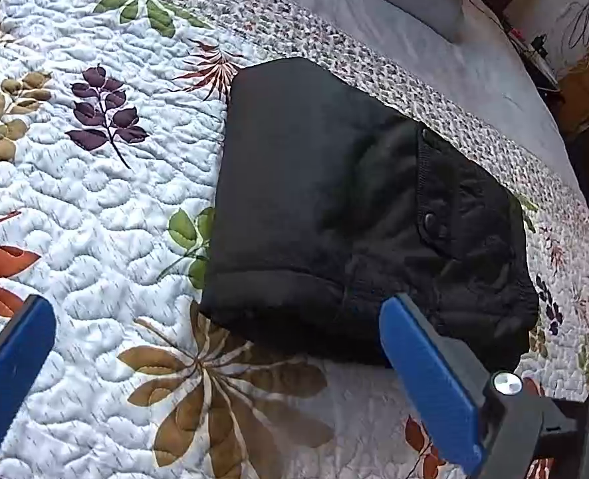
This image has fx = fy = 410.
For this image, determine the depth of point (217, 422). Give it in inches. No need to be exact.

9

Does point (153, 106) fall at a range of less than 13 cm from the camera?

No

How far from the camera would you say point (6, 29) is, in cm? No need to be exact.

26

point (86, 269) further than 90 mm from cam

Yes

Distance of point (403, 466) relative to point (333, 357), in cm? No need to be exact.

11

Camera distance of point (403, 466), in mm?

280

